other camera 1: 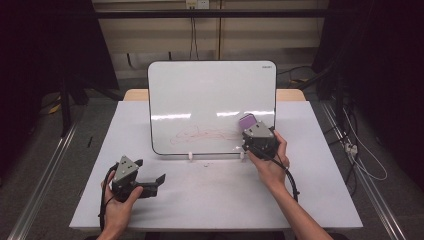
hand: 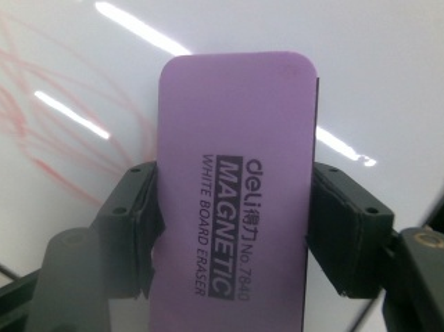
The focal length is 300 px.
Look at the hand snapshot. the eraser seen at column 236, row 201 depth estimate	84 millimeters.
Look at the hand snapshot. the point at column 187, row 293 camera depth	88 millimeters.
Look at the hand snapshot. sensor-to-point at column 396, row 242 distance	70 millimeters.
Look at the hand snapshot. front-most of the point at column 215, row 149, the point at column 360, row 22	The point at column 215, row 149.
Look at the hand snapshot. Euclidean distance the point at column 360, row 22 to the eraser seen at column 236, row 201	98 millimeters.
